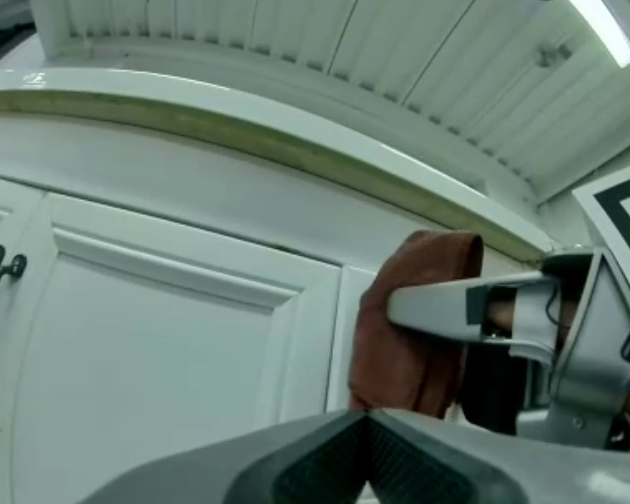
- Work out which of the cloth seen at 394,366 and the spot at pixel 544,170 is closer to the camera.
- the cloth seen at 394,366
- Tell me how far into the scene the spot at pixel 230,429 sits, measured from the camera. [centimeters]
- 15 cm
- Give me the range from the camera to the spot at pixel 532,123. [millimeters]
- 1740 mm
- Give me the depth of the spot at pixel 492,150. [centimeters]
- 218 cm
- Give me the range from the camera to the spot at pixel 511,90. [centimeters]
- 159 cm
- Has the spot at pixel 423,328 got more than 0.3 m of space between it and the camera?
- no
